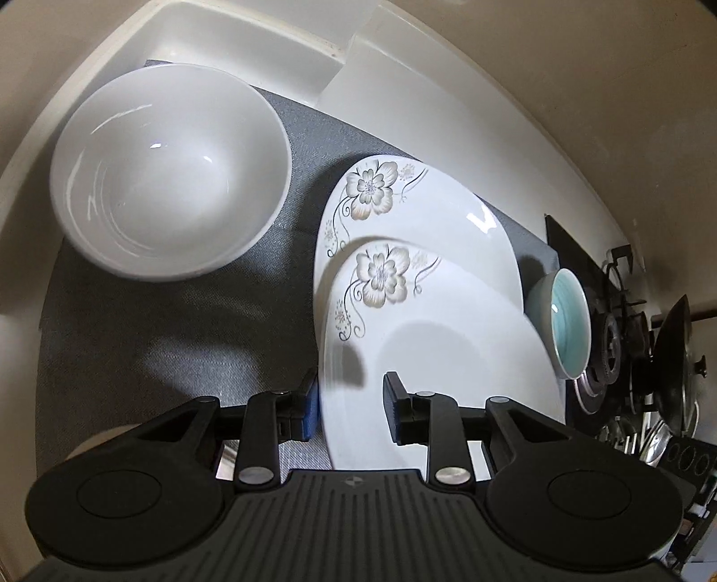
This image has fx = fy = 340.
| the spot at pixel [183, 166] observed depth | 16 cm |
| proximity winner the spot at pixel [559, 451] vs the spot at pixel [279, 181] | The spot at pixel [559, 451] |
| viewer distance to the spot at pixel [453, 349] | 23 cm |
